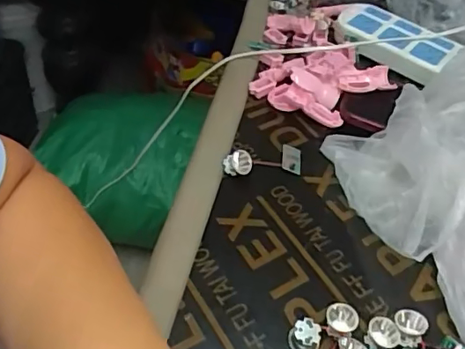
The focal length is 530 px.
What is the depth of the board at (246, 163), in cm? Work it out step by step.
Edge pixels: (223, 161), (301, 160)
Actual size ≈ 7.5 cm
Size in pixels = sqrt((301 - 223)^2 + (161 - 160)^2) = 78 px
Distance from the camera = focal length * actual size / size in pixels = 530 * 7.5 / 78 = 51.0 cm
